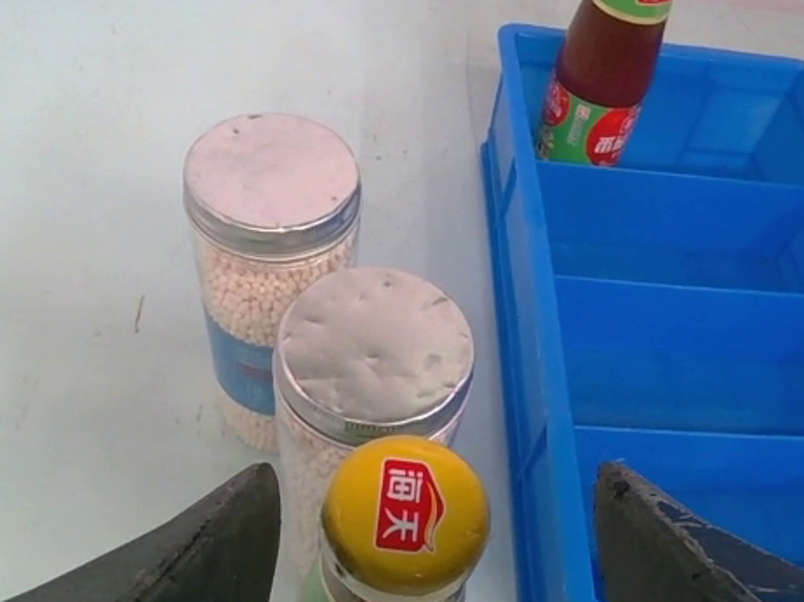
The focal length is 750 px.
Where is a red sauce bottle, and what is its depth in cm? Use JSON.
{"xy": [616, 30], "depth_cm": 36.3}
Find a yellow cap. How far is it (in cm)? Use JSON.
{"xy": [406, 514], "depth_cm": 14.0}
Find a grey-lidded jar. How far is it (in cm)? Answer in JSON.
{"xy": [376, 348], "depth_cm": 21.1}
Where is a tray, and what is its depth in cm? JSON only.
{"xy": [730, 348], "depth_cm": 40.4}
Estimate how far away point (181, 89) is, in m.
0.484
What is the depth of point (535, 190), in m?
0.352
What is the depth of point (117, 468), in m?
0.338
